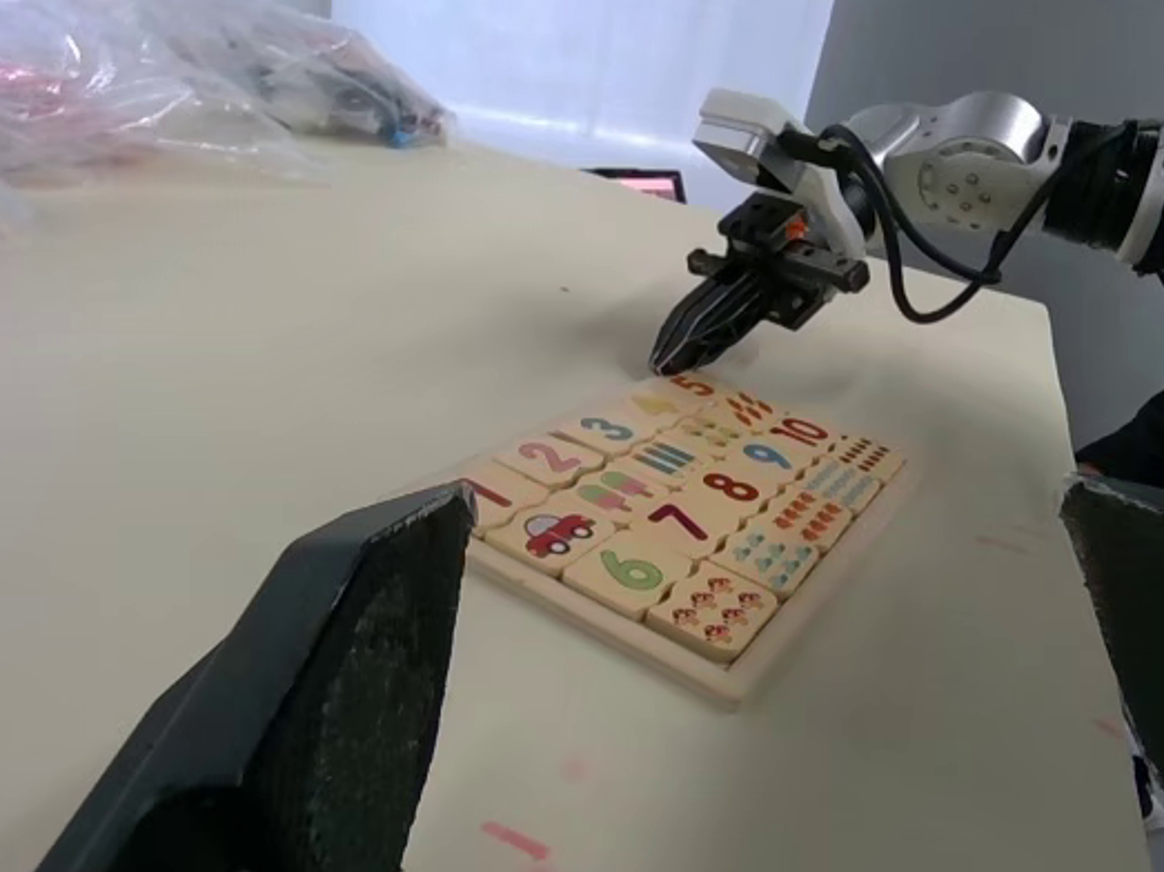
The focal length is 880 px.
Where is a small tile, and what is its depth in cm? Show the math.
Pixel: (768, 561)
Opposite edges: (730, 537), (805, 576)
Apparent size = √((805 - 730)² + (576 - 537)²) = 85 px
Actual size ≈ 2.8 cm
Distance = focal length · actual size / apparent size = 880 · 2.8 / 85 = 29.0 cm
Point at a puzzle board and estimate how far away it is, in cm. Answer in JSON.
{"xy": [684, 517], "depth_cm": 29.7}
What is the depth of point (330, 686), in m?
0.062
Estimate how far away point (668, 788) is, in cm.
19.4
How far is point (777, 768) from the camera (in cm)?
20.8
